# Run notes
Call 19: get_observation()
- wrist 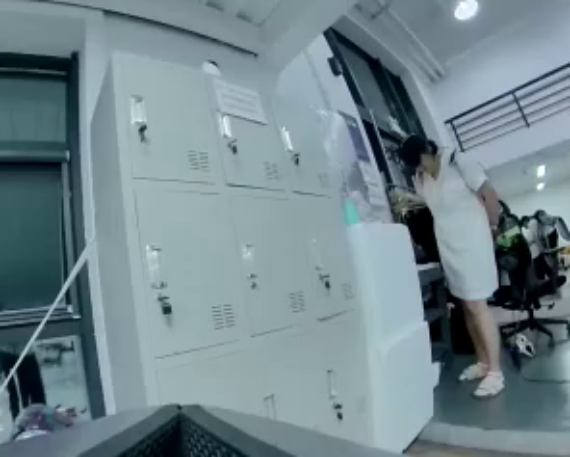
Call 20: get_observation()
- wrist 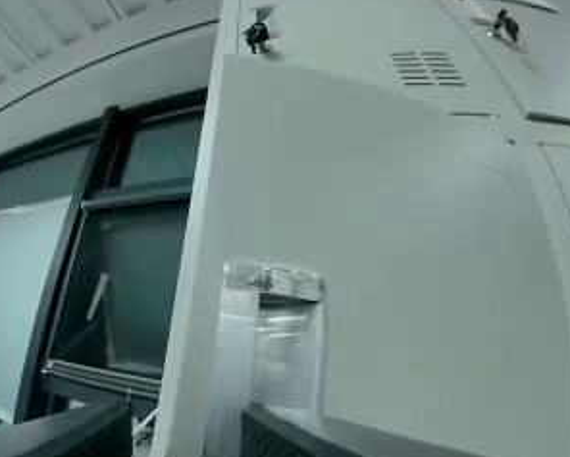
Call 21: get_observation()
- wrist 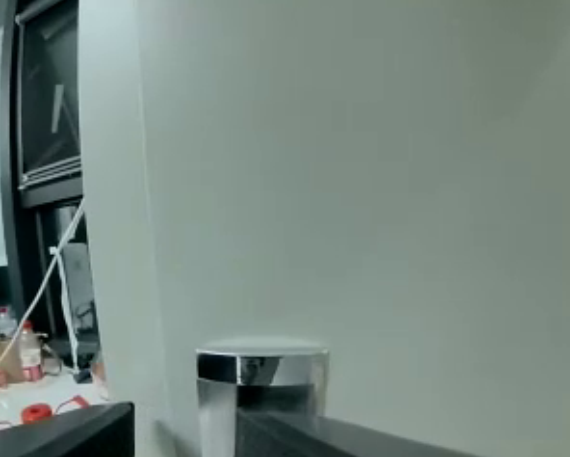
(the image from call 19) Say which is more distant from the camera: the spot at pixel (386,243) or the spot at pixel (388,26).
the spot at pixel (388,26)

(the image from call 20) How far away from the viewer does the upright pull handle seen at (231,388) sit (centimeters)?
roughly 10 centimetres

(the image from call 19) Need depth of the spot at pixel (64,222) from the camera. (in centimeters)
roughly 107 centimetres

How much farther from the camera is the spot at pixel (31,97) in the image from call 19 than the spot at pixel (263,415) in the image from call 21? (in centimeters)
109 centimetres

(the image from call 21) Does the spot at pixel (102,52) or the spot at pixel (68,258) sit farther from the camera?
the spot at pixel (68,258)

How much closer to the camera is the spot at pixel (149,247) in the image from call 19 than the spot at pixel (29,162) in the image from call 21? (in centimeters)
21 centimetres

